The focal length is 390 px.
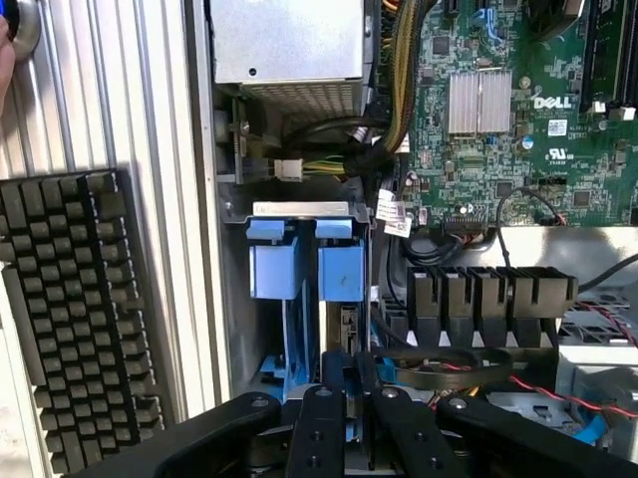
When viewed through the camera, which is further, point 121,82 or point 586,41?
point 121,82

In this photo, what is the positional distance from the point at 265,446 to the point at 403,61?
20.5 cm

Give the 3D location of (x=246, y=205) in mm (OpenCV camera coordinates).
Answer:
(-36, -19, 198)

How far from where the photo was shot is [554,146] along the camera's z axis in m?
0.294

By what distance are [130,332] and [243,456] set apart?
11.34 inches

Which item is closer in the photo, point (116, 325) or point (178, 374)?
point (116, 325)

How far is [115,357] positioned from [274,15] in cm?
32.3

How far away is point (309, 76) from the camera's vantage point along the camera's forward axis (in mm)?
162

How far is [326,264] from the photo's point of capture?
186 mm

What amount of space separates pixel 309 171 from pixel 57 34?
0.276m

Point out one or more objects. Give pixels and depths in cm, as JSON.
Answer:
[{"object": "green Dell motherboard", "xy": [499, 110], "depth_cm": 28.4}, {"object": "disk", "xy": [351, 333], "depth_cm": 19.6}, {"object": "blue plastic carrier rails", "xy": [304, 269], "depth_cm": 21.3}]

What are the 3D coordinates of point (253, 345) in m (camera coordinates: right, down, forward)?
(-0.040, 0.064, 0.245)

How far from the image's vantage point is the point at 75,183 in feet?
1.050

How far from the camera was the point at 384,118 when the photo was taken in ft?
0.836

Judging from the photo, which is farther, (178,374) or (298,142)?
(178,374)

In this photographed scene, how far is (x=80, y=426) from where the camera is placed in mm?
372

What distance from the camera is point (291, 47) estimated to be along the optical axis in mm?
161

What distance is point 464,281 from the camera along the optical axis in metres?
0.245
